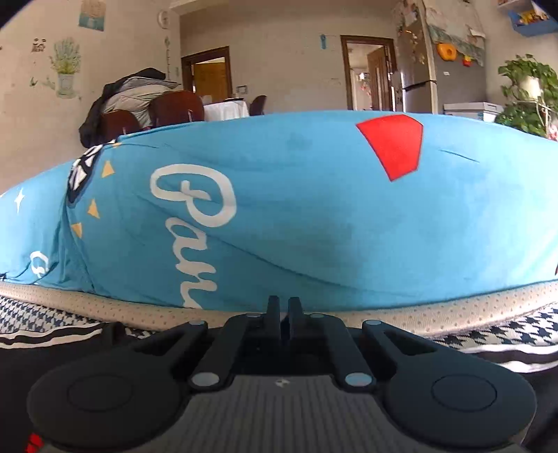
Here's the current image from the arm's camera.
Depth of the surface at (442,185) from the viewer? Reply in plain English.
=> The depth of the surface at (442,185) is 7.1 in.
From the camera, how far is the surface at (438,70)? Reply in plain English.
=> The camera sees the surface at (438,70) at a depth of 53.2 in.
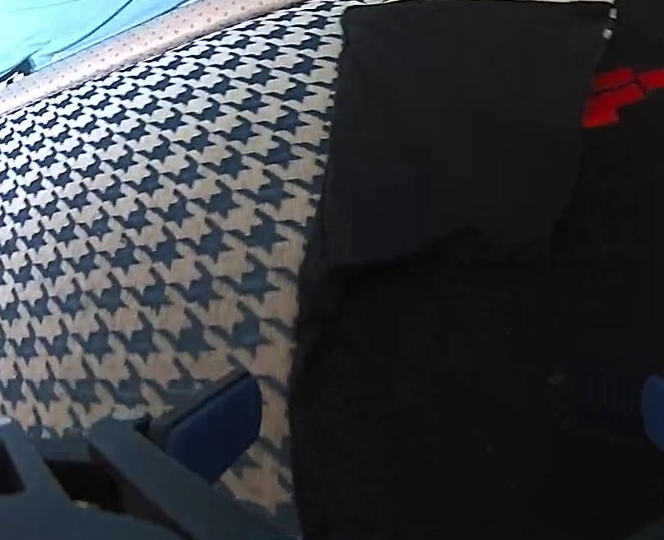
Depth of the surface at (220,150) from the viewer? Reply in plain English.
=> The depth of the surface at (220,150) is 11.4 in.
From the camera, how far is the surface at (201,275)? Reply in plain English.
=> The camera sees the surface at (201,275) at a depth of 9.7 in.
